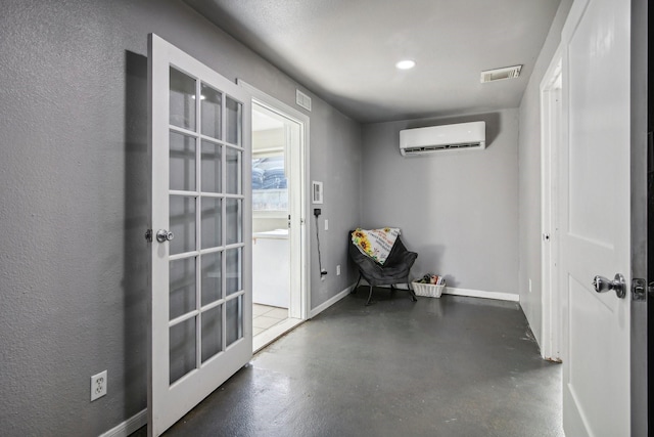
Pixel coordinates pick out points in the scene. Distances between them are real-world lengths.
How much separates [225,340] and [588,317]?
6.09ft

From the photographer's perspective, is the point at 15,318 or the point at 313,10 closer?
the point at 15,318

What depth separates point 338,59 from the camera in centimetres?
274

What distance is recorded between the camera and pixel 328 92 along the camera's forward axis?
353 centimetres

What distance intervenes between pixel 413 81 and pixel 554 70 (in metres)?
1.28

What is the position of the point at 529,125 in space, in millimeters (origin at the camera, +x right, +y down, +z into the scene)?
(1806, -828, 3109)

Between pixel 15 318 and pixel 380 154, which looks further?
pixel 380 154

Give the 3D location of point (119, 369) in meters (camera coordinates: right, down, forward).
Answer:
(-0.97, 0.71, 1.63)

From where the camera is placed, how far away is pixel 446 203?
175 inches

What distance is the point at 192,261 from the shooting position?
1.93 metres

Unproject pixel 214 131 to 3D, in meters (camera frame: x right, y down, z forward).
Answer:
(-0.68, -0.52, 2.11)

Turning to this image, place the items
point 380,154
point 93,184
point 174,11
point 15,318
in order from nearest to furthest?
point 15,318 < point 93,184 < point 174,11 < point 380,154

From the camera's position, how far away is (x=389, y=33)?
2316 mm

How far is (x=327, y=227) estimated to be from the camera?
3883 millimetres

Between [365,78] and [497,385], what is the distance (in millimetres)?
2581

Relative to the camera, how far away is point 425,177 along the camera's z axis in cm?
454

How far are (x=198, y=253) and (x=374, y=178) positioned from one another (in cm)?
327

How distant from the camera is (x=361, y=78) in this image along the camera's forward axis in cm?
313

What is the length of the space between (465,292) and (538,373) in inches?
82.9

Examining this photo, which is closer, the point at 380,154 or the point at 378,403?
the point at 378,403

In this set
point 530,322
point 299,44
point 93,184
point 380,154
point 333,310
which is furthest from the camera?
point 380,154

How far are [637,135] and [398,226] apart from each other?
379 centimetres

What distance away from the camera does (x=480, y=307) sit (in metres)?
3.82
